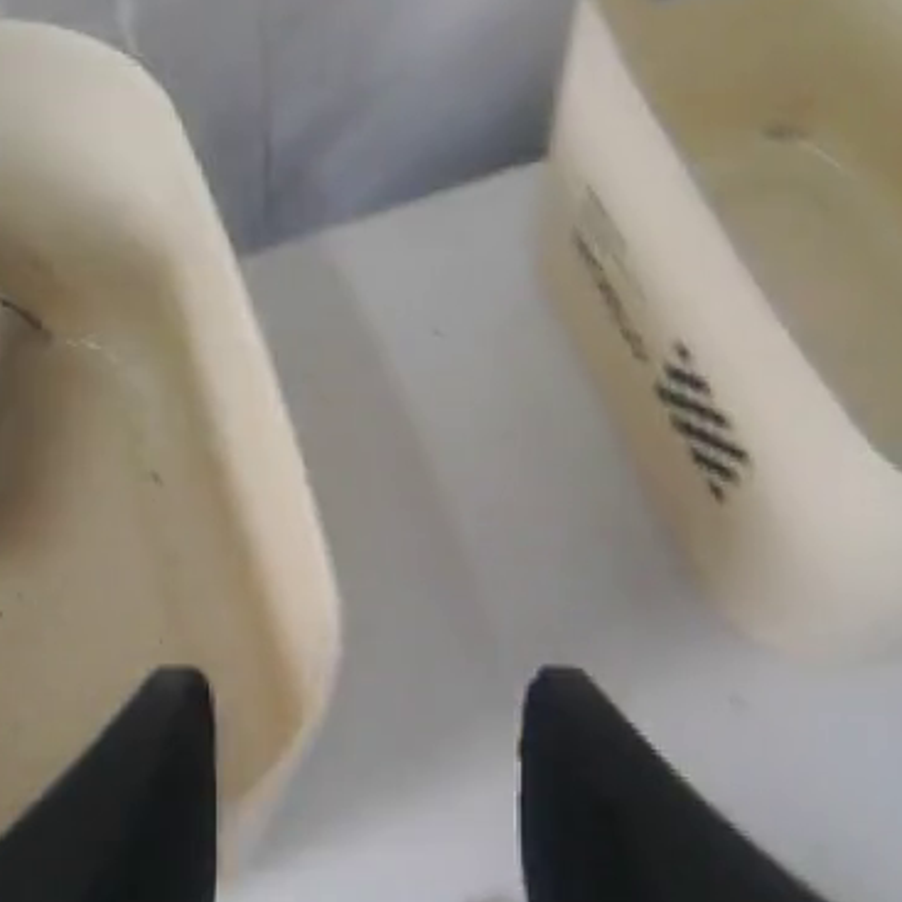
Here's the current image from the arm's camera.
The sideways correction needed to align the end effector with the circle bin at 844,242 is 7.8 in right.
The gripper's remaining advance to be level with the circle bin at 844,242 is 15.3 in.
